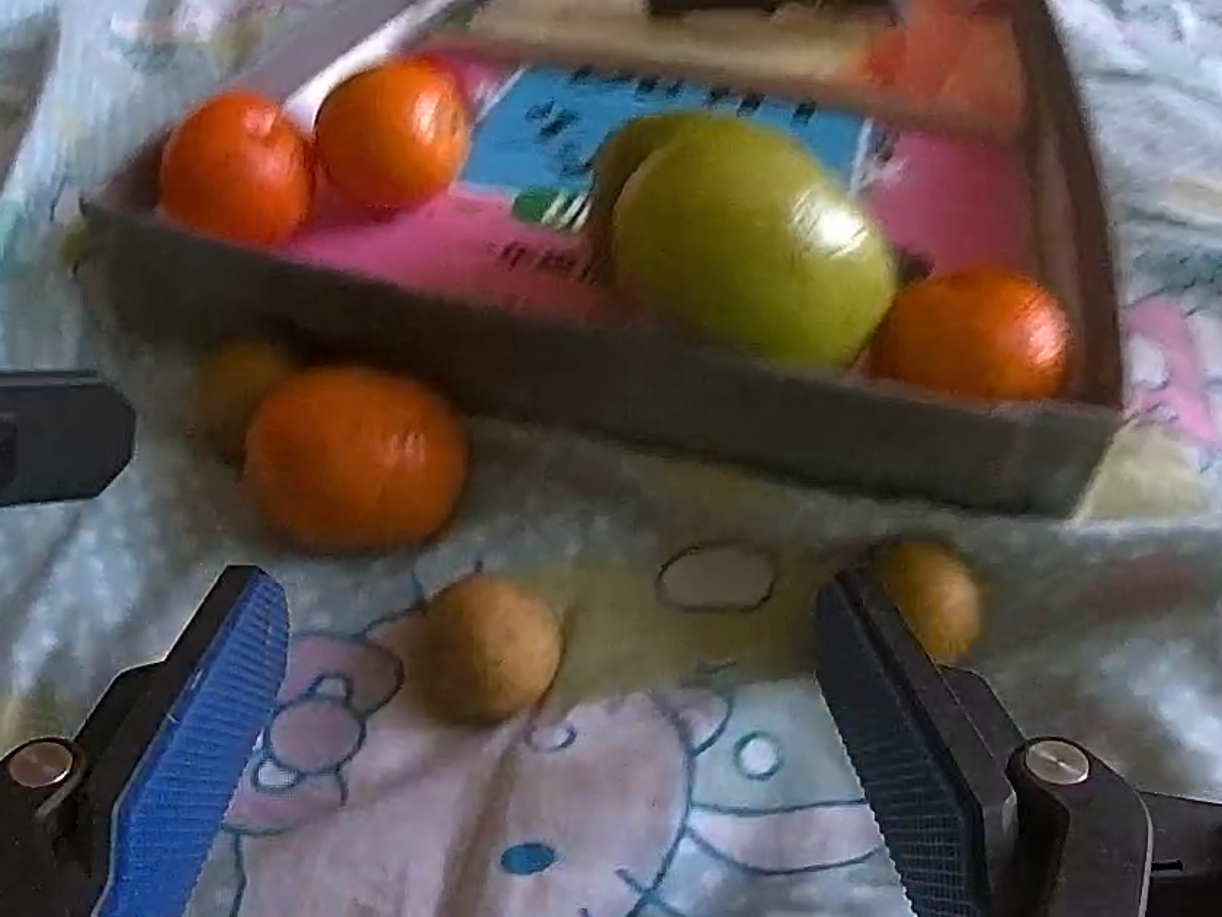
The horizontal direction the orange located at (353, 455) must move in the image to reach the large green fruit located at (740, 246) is right.
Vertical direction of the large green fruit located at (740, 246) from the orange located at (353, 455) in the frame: up
